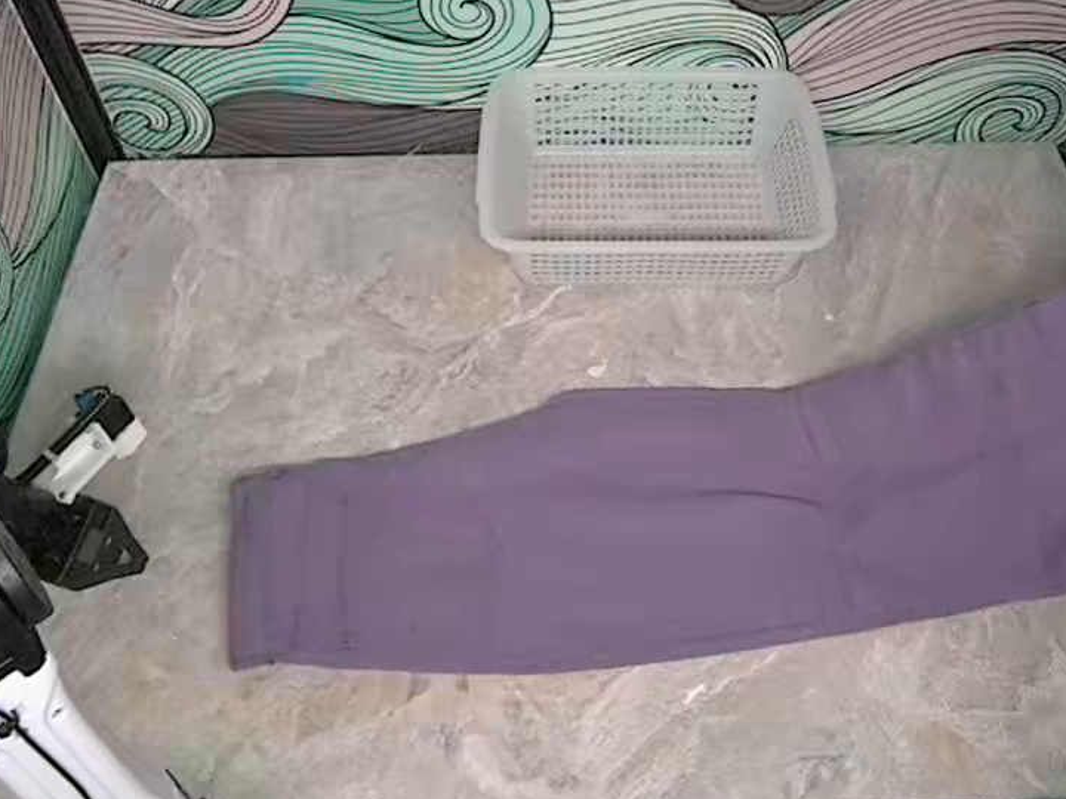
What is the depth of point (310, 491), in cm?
95.2
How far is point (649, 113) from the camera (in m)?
1.219
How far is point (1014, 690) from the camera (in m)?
0.854
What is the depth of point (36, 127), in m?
1.130
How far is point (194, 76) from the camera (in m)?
1.193
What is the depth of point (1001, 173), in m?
1.221
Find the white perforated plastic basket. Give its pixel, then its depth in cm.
(582, 175), 121.9 cm
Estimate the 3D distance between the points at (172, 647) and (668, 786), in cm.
41.9
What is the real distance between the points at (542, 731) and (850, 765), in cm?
23.7
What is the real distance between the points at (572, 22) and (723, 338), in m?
0.366
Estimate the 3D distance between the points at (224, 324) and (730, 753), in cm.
62.9
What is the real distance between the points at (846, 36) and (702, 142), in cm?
19.4
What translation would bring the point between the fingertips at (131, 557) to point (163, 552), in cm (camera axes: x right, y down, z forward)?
2.0, 0.2, 2.1
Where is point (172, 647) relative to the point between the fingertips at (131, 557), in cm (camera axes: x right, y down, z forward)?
4.2, 7.0, -1.8
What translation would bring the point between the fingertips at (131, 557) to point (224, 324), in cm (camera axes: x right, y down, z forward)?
1.9, -18.3, 18.5
